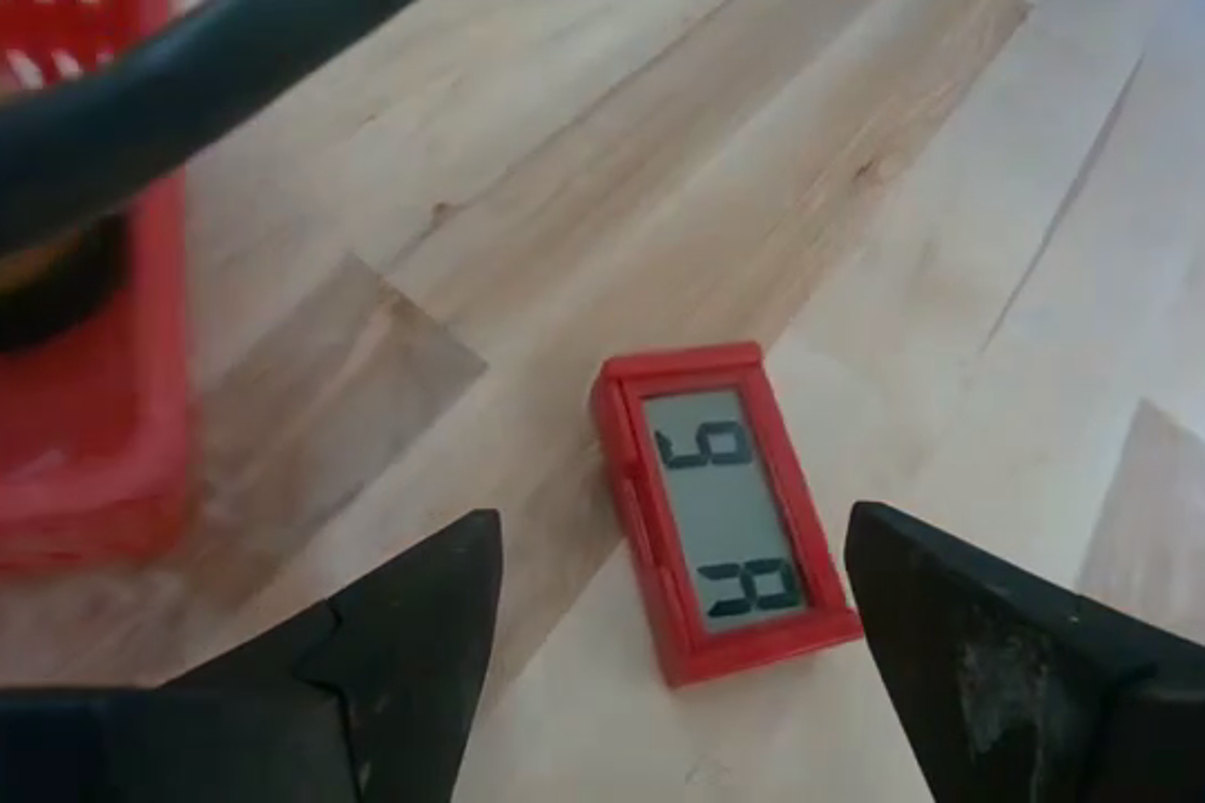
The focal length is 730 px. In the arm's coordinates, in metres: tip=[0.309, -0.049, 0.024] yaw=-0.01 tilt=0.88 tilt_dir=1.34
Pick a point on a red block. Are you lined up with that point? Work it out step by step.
Red block: at (719, 511)
Where the gripper would land, going straight down: (632, 584)
Gap right in the picture ≈ 0.016 m
Gap up in the picture ≈ 0.013 m
Picture right, in the arm's axes = (cos(yaw), sin(yaw)) = (cos(-0.01), sin(-0.01)) = (1.000, -0.010)
Picture up, in the arm's axes = (-sin(yaw), cos(yaw)) = (0.010, 1.000)
Move = gap right * picture right + gap up * picture up = 0.016 * (1.000, -0.010) + 0.013 * (0.010, 1.000) = (0.016, 0.013) m
New position = tip + move = (0.309, -0.049) + (0.016, 0.013) = (0.325, -0.036) m
Length of the move = sqrt(0.016^2 + 0.013^2) = 0.021 m
Lined up (within 0.02 m)? 0.021 >= 0.02, so no
